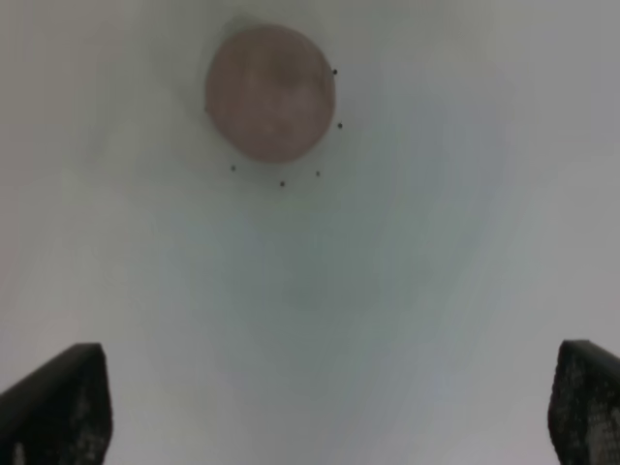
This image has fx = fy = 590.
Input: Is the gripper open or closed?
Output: The gripper is open, with its two dark fingers wide apart.
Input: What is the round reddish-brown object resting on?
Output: It is on a plain, pale surface.
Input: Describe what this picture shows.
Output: A round, dull reddish-brown object sits on a plain pale surface with several small dark dots near it, and two dark gripper fingertips show at the lower left and right edges.
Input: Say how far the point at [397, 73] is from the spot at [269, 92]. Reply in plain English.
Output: Somewhere around 9 cm.
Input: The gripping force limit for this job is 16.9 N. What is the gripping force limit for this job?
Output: The gripping force limit is 16.9 N.
